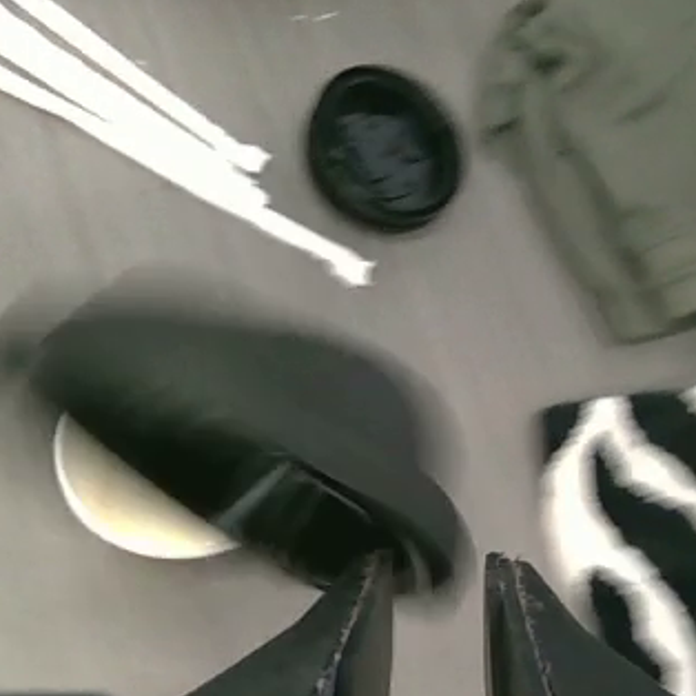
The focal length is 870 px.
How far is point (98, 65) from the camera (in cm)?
45.2
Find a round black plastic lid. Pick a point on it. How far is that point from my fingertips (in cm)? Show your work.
Where the fingertips would meet: pixel (441, 583), depth ≈ 14.9 cm
Round black plastic lid: pixel (382, 145), depth ≈ 48.2 cm
Ahead = object depth - fingertip depth = 48.2 - 14.9 = 33.3 cm
Right of the fingertips ≈ -3.9 cm
Down from the fingertips ≈ -20.3 cm
Distance = sqrt(ahead^2 + right^2 + down^2) = sqrt(33.3^2 + (-3.9)^2 + (-20.3)^2) = 39.2 cm
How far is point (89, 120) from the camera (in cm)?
44.1
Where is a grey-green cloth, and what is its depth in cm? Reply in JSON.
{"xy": [668, 118], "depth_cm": 55.5}
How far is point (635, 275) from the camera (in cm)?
51.9
